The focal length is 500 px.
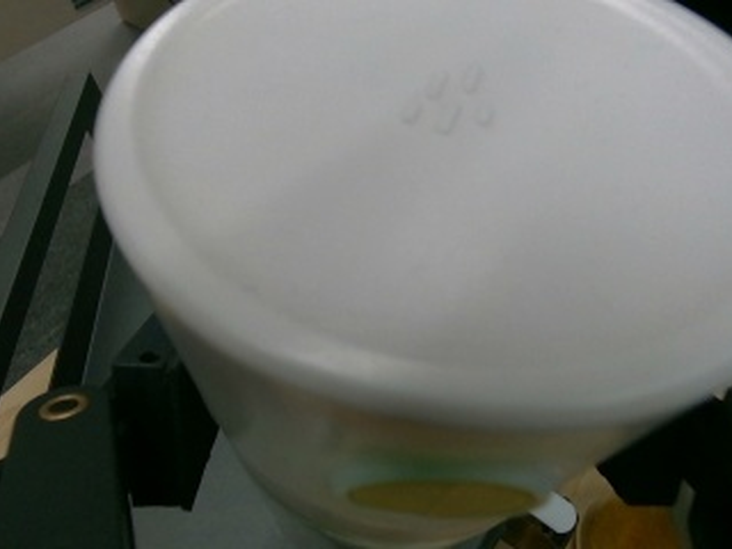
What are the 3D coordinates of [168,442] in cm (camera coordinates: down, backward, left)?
(2.5, -7.2, 3.0)

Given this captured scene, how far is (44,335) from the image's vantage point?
1.038 metres

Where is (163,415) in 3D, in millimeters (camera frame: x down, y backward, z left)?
(21, -71, 30)

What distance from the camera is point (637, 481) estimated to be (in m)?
0.078

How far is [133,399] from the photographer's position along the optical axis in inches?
2.77

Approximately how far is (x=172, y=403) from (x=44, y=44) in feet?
7.053

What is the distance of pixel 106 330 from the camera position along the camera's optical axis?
0.772 ft

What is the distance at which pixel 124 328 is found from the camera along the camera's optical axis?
0.783ft

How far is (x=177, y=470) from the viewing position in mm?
73

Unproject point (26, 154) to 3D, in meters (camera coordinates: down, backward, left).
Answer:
(-0.354, -1.375, 1.000)

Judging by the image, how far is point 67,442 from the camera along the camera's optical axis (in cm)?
5.9

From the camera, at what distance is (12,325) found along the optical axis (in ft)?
0.573

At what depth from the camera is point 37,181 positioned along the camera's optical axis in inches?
8.18

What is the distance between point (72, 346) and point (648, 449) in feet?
0.755
